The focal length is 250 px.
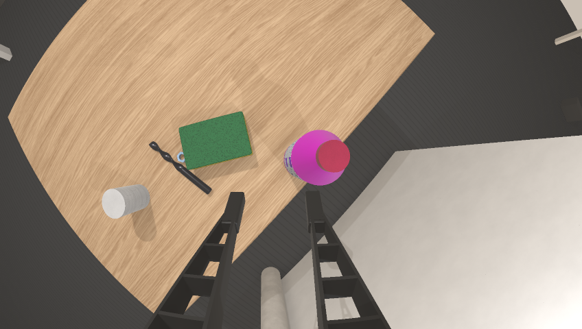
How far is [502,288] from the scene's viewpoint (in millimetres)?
286

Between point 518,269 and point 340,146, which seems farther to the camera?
point 518,269

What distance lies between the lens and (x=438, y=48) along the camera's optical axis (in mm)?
1219

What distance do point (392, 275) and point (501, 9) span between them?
2.31 meters

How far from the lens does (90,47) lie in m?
0.38

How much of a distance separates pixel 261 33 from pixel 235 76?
95mm

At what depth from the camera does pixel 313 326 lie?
64.6 centimetres

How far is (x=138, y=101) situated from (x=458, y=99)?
1.54 meters

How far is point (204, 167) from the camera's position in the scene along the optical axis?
40.4 cm

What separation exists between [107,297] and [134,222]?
118.6 cm

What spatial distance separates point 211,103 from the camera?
405 mm

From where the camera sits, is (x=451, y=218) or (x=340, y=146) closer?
(x=340, y=146)

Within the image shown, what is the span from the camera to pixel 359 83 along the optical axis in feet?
1.42

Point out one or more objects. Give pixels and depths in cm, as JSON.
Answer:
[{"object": "nut", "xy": [179, 157], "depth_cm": 39.4}, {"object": "cylinder", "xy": [125, 200], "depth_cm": 30.9}, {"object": "sponge", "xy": [215, 140], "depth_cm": 37.0}, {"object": "bottle", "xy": [325, 157], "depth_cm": 22.6}]

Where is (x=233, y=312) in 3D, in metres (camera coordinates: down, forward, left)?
(0.751, 1.104, 0.290)

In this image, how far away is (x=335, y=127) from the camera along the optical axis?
42.7 cm

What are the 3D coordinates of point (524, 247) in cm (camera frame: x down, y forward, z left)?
(14.8, 29.7, -41.7)

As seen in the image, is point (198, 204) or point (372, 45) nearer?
point (198, 204)
